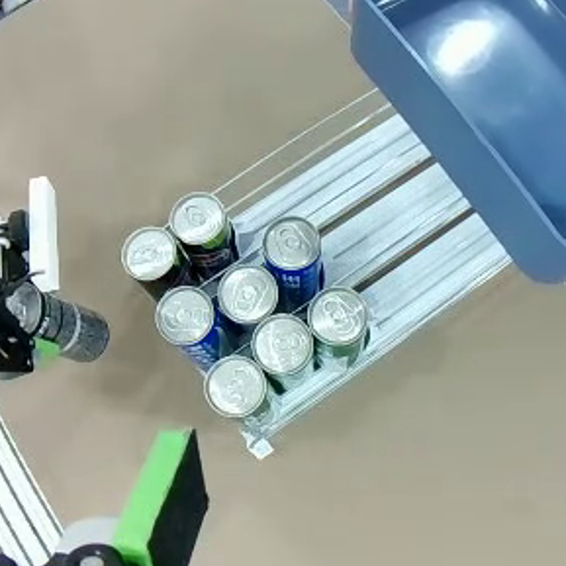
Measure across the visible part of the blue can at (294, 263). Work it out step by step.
Actual span: about 4.6 cm
Edges: (266, 266), (319, 261)
Span in pixels = sqrt((319 - 266)^2 + (266 - 261)^2) = 53 px
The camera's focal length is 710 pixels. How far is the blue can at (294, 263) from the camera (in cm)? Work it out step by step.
Depth = focal length * actual span / span in pixels = 710 * 4.6 / 53 = 61.6 cm
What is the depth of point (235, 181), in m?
0.783
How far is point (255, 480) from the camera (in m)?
0.680
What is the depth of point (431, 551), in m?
0.664
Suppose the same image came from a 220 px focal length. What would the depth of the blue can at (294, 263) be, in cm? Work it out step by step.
Depth = focal length * actual span / span in pixels = 220 * 4.6 / 53 = 19.1 cm
